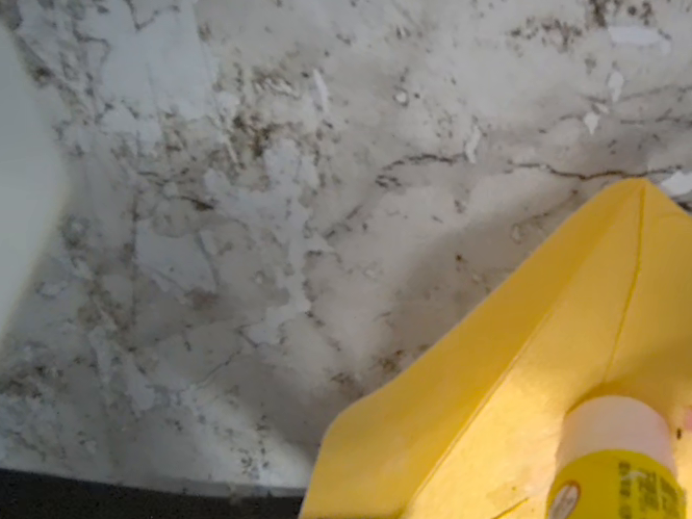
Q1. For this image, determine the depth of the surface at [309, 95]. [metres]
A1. 0.141 m

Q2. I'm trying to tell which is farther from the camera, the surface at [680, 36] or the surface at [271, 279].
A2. the surface at [271, 279]

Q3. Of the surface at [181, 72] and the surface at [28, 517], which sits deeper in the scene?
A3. the surface at [181, 72]

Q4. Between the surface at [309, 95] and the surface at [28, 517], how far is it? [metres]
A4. 0.076 m

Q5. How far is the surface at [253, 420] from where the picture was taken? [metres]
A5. 0.165 m

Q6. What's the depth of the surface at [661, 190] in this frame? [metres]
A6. 0.119 m

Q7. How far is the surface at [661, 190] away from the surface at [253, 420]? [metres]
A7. 0.098 m

